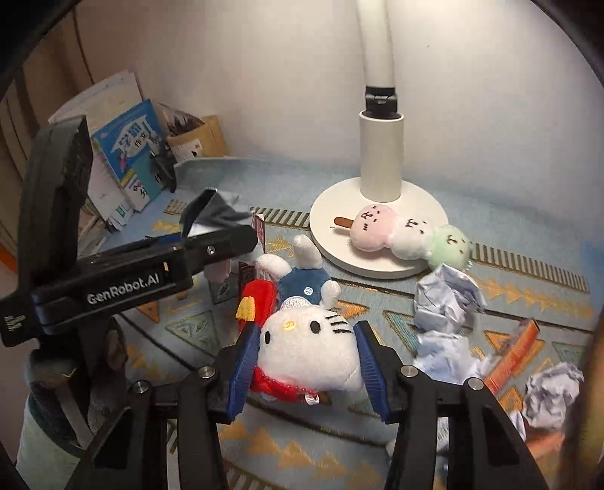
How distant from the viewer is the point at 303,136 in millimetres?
310

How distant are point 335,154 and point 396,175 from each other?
124 millimetres

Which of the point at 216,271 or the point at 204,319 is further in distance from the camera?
the point at 204,319

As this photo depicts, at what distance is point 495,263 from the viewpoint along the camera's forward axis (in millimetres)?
192

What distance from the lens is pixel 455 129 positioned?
0.682 feet

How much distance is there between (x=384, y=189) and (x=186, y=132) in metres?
0.308

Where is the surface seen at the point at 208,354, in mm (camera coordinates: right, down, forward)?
(-89, 81, 191)

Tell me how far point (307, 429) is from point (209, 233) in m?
0.151

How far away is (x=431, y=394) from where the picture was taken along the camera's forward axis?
0.196ft

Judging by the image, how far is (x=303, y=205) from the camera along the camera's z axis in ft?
0.971

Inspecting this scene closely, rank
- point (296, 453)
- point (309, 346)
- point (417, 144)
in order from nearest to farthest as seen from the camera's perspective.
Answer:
1. point (309, 346)
2. point (296, 453)
3. point (417, 144)

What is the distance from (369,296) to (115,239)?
482mm

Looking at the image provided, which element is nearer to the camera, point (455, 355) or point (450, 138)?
point (455, 355)

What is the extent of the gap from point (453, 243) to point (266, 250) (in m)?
0.190

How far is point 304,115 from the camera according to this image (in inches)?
11.11

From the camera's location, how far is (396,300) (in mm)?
194

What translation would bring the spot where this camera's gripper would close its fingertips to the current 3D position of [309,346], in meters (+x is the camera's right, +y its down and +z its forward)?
(0.001, -0.001, -0.031)

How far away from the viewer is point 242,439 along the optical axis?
0.140 metres

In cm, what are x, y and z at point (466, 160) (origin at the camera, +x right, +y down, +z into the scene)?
(21.5, -14.2, 23.0)

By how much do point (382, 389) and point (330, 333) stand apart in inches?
1.54

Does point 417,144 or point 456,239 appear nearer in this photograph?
point 456,239

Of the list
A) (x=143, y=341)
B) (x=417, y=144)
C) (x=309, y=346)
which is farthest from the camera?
(x=417, y=144)

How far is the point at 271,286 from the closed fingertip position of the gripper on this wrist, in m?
0.032

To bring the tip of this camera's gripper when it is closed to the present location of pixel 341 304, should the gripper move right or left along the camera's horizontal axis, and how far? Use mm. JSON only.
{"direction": "right", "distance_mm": 32}

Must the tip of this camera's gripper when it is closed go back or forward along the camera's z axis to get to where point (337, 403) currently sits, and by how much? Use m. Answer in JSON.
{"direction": "forward", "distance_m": 0.022}

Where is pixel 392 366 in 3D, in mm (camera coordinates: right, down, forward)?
(34, 38, 79)

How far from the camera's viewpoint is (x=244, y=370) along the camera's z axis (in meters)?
0.083
